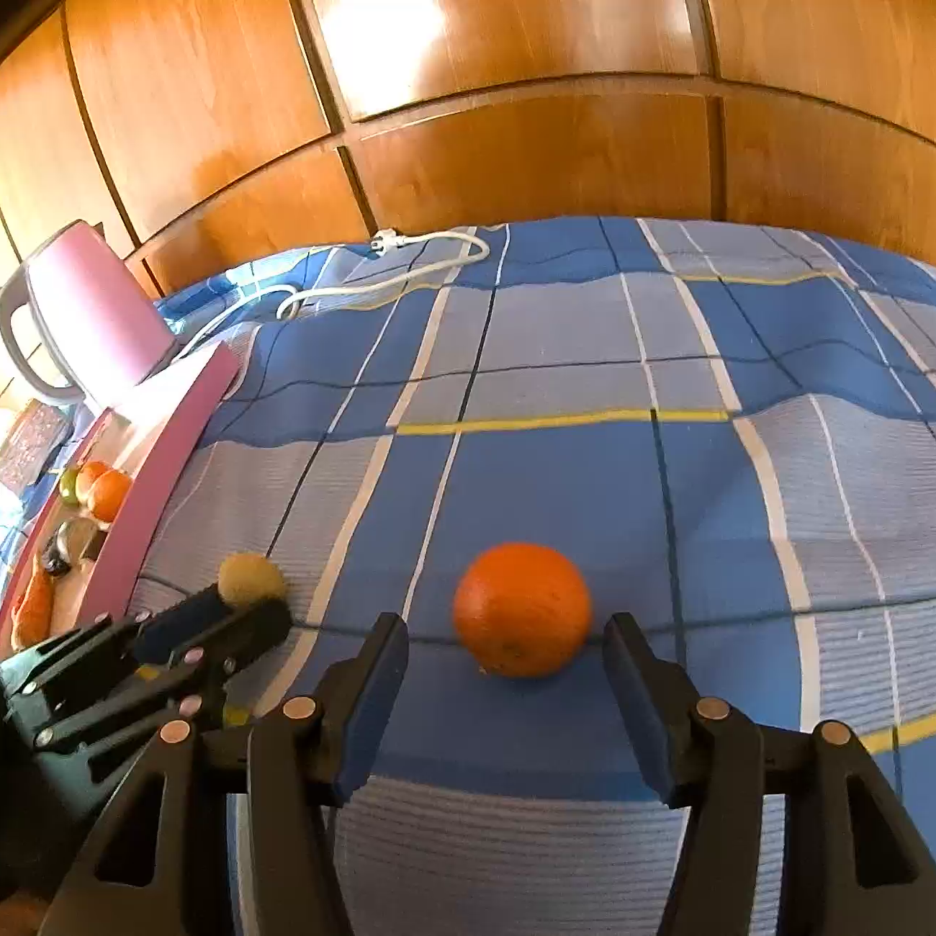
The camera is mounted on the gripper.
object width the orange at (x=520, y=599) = 1.5 in
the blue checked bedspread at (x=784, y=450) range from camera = 6.1 in
